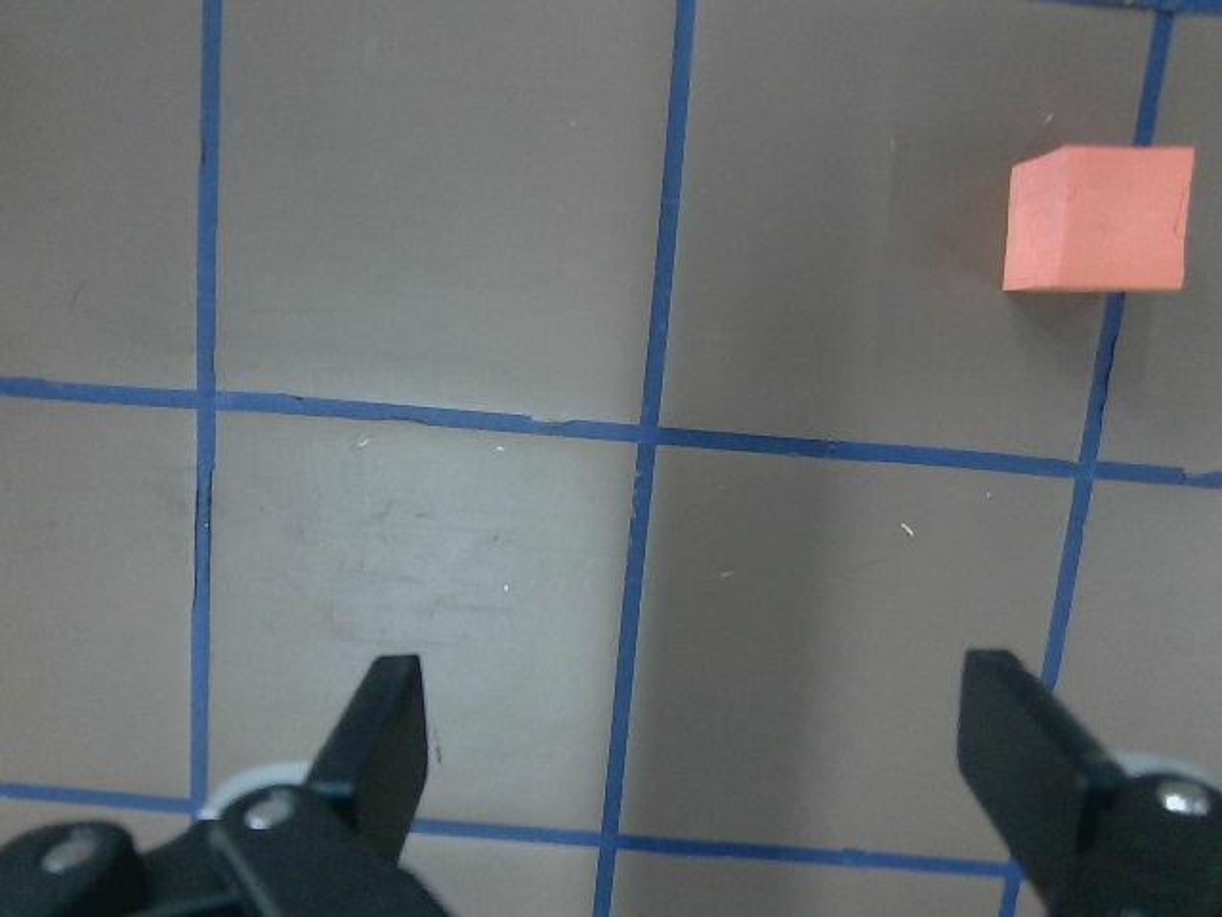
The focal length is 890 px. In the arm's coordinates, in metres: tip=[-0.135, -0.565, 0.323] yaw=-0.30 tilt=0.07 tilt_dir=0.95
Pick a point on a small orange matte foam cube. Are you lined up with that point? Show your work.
Small orange matte foam cube: at (1096, 211)
Spot straight below the gripper: (648, 443)
Offset right in the picture ≈ 0.205 m
Offset up in the picture ≈ 0.112 m
Picture right, in the arm's axes = (cos(yaw), sin(yaw)) = (cos(-0.30), sin(-0.30)) = (0.955, -0.296)
Picture up, in the arm's axes = (-sin(yaw), cos(yaw)) = (0.296, 0.955)
Move = offset right × picture right + offset up × picture up = 0.205 × (0.955, -0.296) + 0.112 × (0.296, 0.955) = (0.229, 0.046) m
New position = tip + move = (-0.135, -0.565) + (0.229, 0.046) = (0.094, -0.519) m
Distance to move = √(0.229² + 0.046²) = 0.234 m
Lined up (within 0.02 m)? 0.234 ≥ 0.02, so no
